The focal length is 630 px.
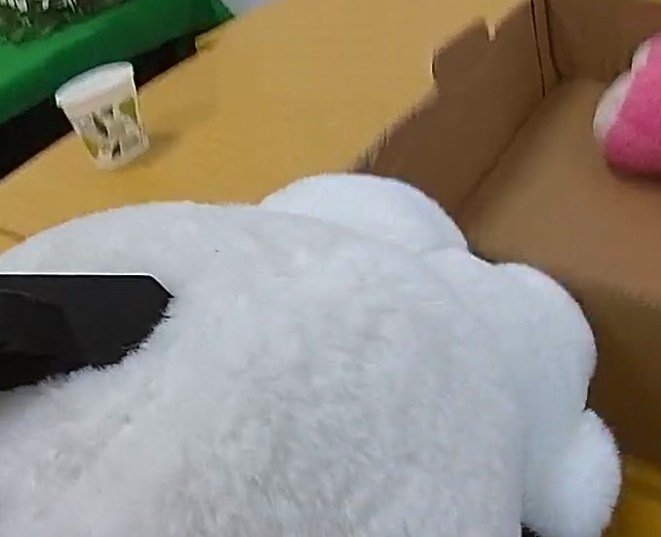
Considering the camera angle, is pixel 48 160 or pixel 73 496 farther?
pixel 48 160

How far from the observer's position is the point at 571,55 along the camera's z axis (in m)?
0.455

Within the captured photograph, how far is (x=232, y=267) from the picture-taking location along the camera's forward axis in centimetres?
10.5

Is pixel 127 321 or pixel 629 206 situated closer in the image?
pixel 127 321

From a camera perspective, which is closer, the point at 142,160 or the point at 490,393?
the point at 490,393

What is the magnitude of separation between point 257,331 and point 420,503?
0.120 ft

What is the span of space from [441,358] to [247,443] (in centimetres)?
3.5

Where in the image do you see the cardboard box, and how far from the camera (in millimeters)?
(583, 238), 336 millimeters

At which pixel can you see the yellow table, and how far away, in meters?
(326,33), 0.706 meters

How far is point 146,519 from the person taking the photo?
8.0cm

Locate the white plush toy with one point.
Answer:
(255, 526)

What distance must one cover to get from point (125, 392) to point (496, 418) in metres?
0.061

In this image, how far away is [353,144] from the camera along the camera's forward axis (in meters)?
0.473

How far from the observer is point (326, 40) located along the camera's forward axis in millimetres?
682

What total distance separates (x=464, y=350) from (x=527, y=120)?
38.2cm

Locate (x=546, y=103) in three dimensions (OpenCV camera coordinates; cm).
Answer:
(17.0, -12.6, 46.0)

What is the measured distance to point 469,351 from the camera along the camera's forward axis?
10.6 cm

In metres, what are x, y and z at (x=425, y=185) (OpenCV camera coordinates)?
(0.052, -0.044, 0.338)

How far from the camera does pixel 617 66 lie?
1.440 ft

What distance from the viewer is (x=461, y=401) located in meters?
0.101
